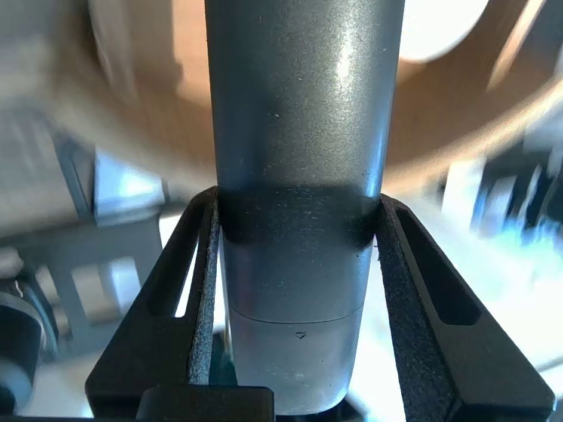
> Check which of the spot at pixel (14,367) and the spot at pixel (187,221) is farther from the camera.
The spot at pixel (14,367).
> Check which of the spot at pixel (359,86) and the spot at pixel (328,285) is farther from the camera.
The spot at pixel (328,285).
> distance camera the spot at pixel (265,258)
Roughly 5.0 inches.
